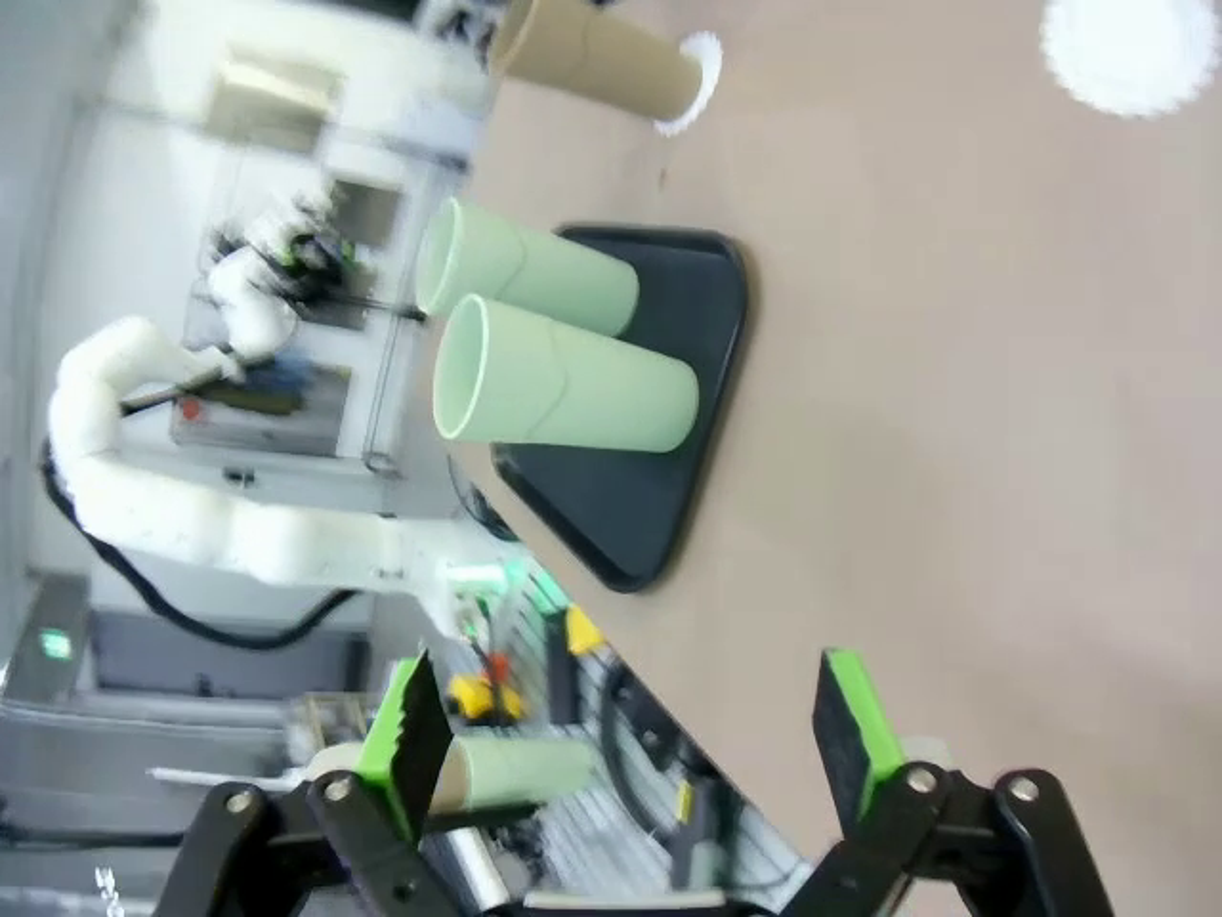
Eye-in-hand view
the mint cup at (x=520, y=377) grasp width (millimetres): 70
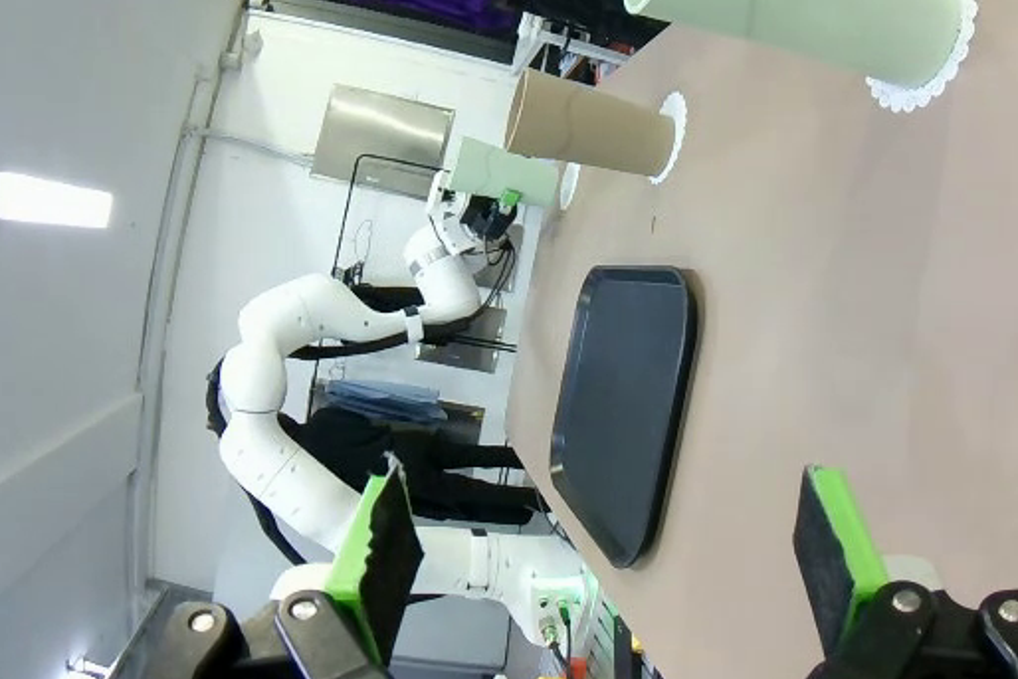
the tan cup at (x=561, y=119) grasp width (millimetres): 71
